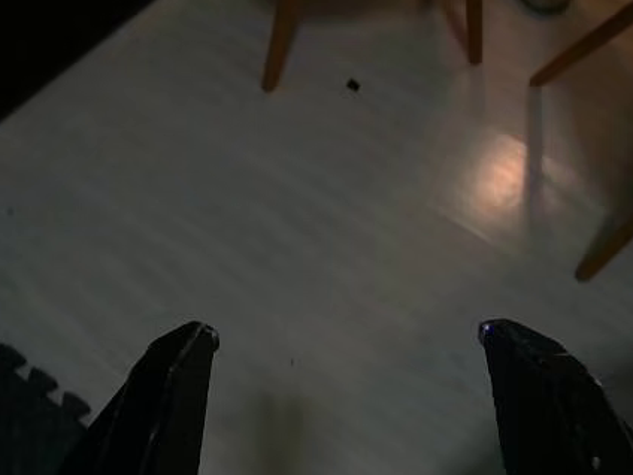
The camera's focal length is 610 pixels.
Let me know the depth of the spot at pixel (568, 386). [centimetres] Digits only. 8.4
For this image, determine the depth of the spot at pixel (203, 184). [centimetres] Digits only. 89.8
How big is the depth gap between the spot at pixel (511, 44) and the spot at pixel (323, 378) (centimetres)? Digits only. 25.6
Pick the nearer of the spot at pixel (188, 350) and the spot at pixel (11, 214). spot at pixel (188, 350)
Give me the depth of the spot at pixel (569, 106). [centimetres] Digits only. 99.0
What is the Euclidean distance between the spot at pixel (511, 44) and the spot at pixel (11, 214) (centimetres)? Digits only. 84.0
